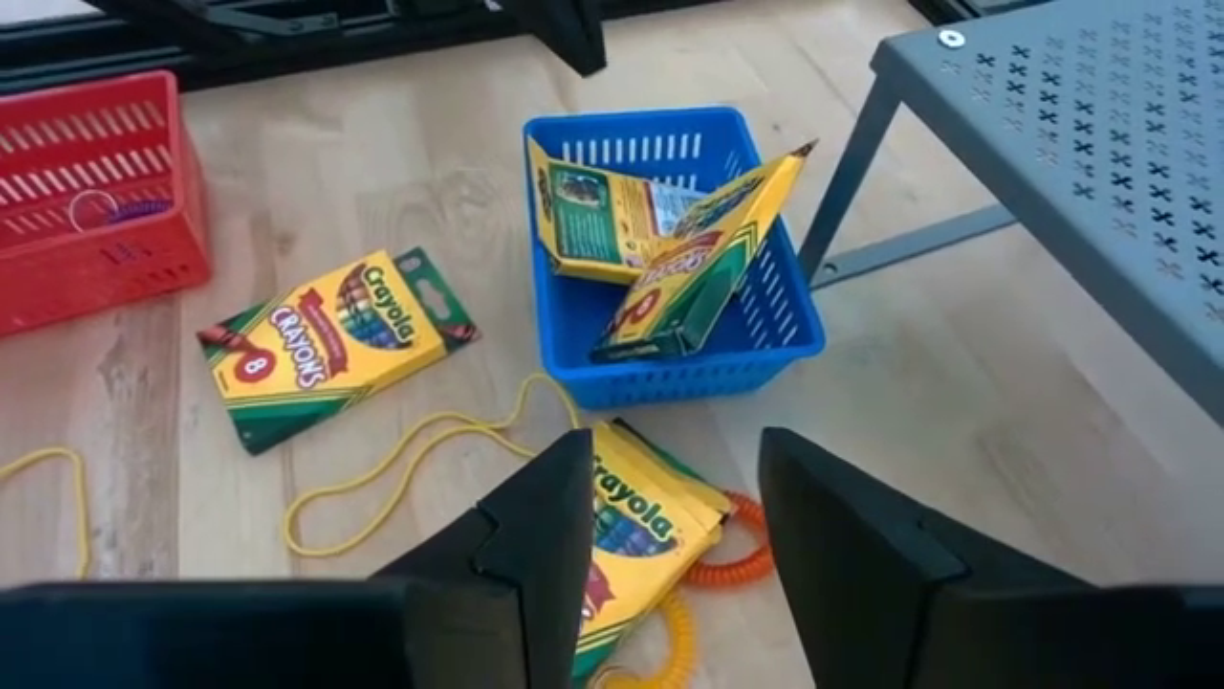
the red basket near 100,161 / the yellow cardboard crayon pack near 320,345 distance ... 0.183 m
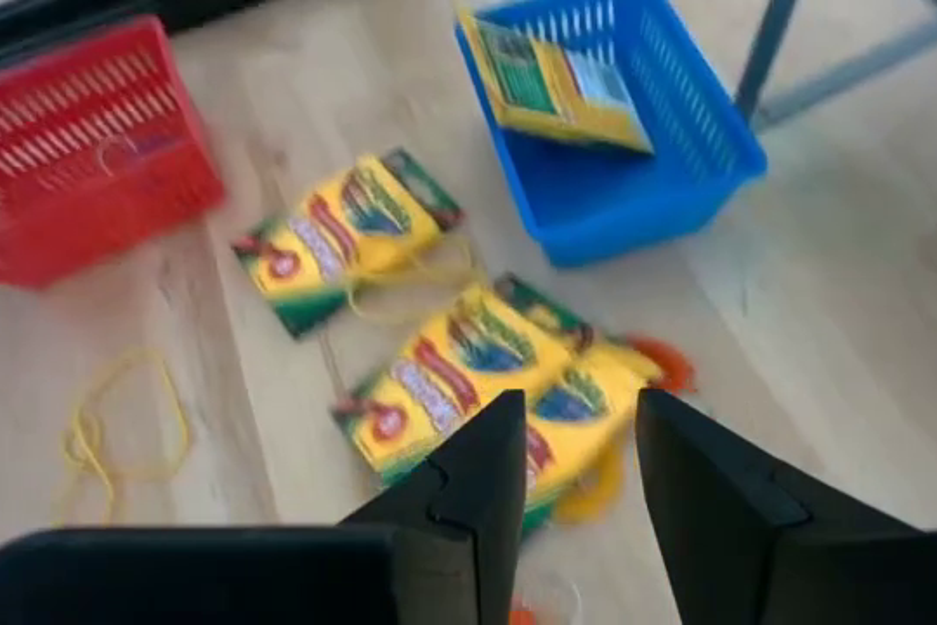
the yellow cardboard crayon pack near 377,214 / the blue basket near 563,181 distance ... 0.107 m
